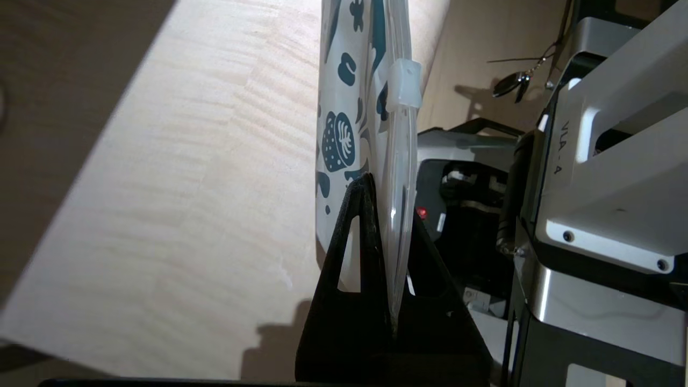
Query: So how far away from us is pixel (524, 209) in this picture in cm? No need to be exact.
Result: 40 cm
Query: I want the one farther from the camera, pixel (207, 110) or pixel (545, 150).
Result: pixel (545, 150)
Query: What's the camera depth reading for pixel (155, 55) in cm? No need to be exact.
Result: 26 cm
Query: Say which is more distant from the camera: pixel (447, 64) or pixel (614, 195).
Result: pixel (447, 64)
